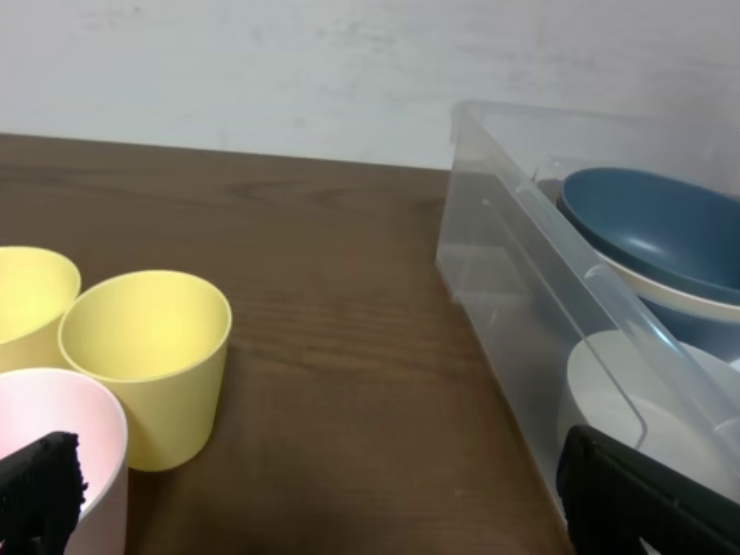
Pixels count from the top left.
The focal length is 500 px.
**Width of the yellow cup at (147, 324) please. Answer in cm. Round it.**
It's about 6cm across.

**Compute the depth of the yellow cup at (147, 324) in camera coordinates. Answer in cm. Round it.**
Roughly 27cm from the viewpoint.

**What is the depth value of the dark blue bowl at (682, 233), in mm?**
The depth is 402mm.

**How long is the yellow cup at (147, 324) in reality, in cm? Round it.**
10cm end to end.

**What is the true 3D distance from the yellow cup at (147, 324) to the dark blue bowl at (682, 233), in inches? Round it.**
Approximately 16in.

